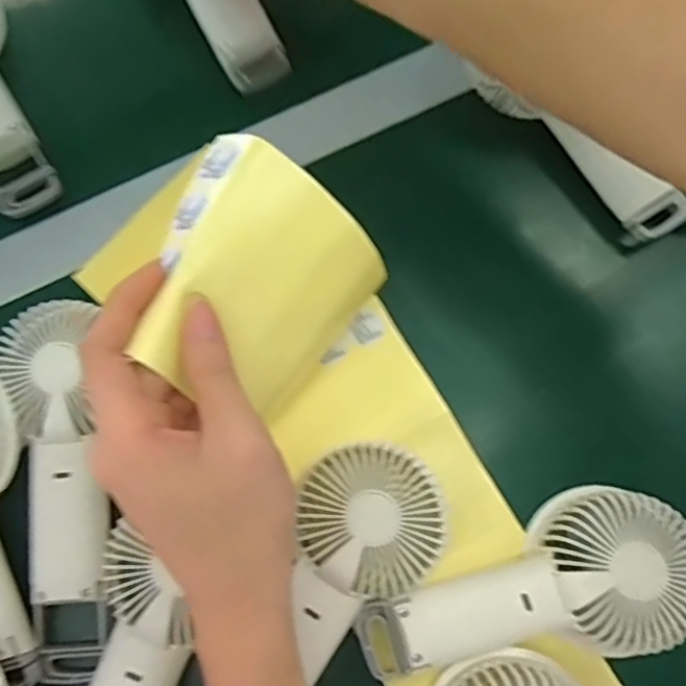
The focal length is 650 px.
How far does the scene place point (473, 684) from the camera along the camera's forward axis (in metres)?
0.322

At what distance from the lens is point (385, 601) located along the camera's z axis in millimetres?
330

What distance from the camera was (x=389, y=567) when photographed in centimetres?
32.8

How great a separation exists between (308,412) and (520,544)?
0.141m

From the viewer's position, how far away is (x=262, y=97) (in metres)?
0.444

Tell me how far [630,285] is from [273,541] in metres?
0.327

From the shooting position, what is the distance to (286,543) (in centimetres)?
24.8

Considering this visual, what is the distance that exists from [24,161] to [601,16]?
332 mm

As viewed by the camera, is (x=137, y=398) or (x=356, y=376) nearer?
(x=137, y=398)

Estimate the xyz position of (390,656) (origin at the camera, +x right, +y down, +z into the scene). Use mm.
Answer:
(25, 162, 328)

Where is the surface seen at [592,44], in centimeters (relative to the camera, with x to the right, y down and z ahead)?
(11.5, -13.7, 32.9)

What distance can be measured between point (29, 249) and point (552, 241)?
34.7 cm

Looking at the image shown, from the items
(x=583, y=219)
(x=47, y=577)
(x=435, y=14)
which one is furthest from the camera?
(x=583, y=219)

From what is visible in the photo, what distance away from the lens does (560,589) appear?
1.096 ft

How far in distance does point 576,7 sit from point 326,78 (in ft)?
0.504

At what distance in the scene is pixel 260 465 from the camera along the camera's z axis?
0.805ft

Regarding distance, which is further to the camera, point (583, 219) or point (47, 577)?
point (583, 219)

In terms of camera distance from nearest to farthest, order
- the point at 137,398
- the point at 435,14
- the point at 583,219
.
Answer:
1. the point at 137,398
2. the point at 435,14
3. the point at 583,219

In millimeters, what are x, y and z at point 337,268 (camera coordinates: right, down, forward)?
(-3, -35, 317)

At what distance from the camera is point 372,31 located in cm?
40.4

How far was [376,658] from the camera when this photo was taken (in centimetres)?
32.8

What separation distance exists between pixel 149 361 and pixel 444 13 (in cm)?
24.0

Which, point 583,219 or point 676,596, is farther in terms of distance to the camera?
point 583,219
